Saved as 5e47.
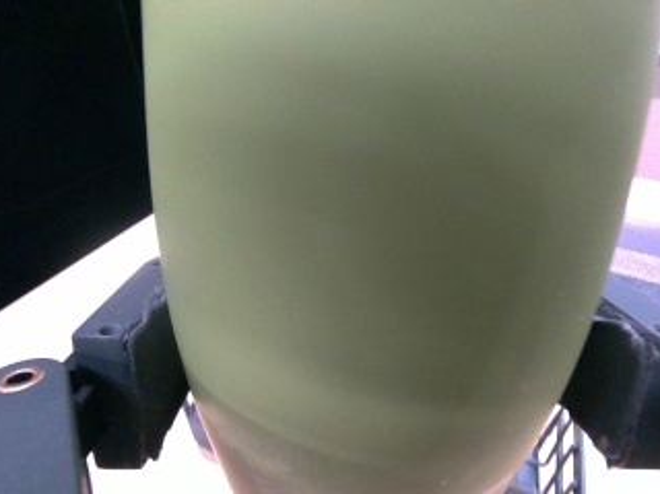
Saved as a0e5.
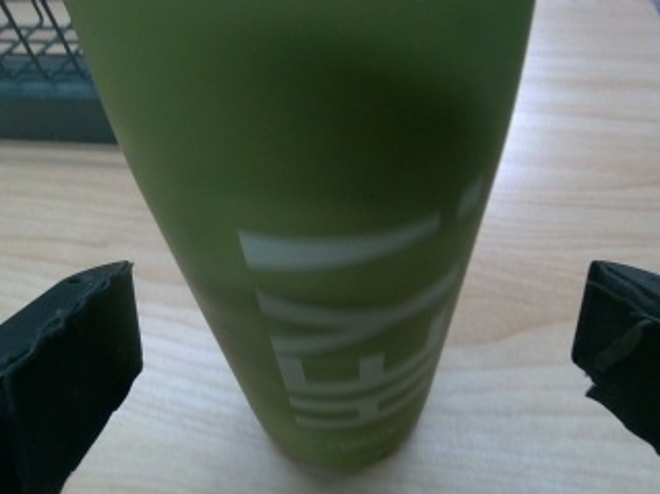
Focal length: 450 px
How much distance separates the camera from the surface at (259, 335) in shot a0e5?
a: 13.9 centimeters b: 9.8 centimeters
b
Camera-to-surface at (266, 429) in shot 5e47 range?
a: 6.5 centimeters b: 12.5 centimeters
a
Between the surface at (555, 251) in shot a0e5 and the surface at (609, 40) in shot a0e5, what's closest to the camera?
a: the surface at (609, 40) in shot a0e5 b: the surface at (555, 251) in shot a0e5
b
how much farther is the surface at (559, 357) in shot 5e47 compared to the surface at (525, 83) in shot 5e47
2.0 centimeters
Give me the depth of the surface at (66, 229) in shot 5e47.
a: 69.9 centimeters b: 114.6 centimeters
b
